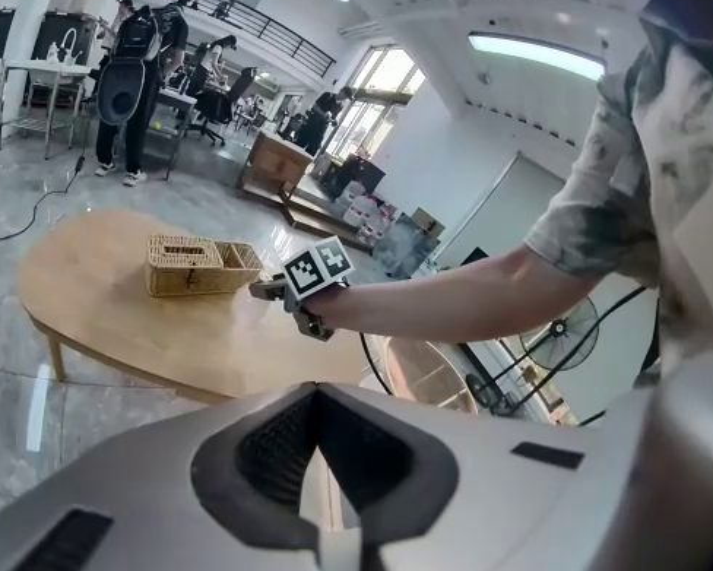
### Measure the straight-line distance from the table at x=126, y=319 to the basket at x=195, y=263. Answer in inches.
8 inches

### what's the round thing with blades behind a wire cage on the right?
It's an electric fan.

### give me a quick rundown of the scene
A person in a patterned short-sleeve top is reaching over a light wooden table with a marker-tagged device at their hand, next to a wicker basket. Behind them is a bright, open workspace with a shiny grey floor, desks, large windows and a few other people. The gripper's dark-lined jaws fill the bottom of the view.

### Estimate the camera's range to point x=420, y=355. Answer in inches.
49 inches

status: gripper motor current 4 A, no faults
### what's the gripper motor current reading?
4 A

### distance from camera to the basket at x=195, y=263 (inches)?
17 inches

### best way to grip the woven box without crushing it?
Gently, by a rim or edge

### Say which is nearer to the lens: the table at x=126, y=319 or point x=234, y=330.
the table at x=126, y=319

